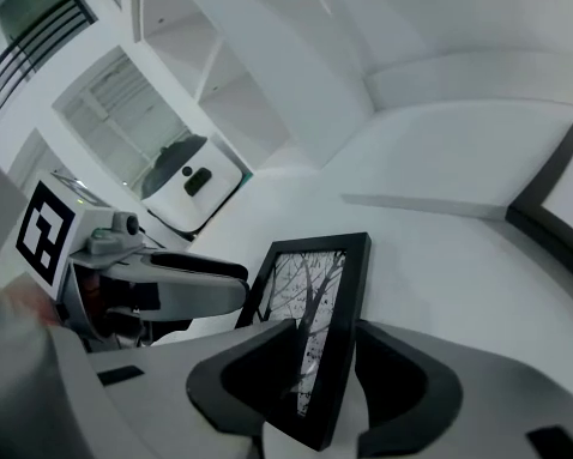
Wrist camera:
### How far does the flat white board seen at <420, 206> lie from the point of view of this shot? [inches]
5.0 inches

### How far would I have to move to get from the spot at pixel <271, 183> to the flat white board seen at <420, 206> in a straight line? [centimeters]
31.2 centimeters

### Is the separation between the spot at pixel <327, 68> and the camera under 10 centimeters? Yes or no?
No

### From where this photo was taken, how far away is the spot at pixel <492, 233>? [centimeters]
7.7 centimeters

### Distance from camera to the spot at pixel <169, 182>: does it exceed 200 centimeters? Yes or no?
No

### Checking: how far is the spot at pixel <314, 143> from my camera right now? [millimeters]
278 millimeters

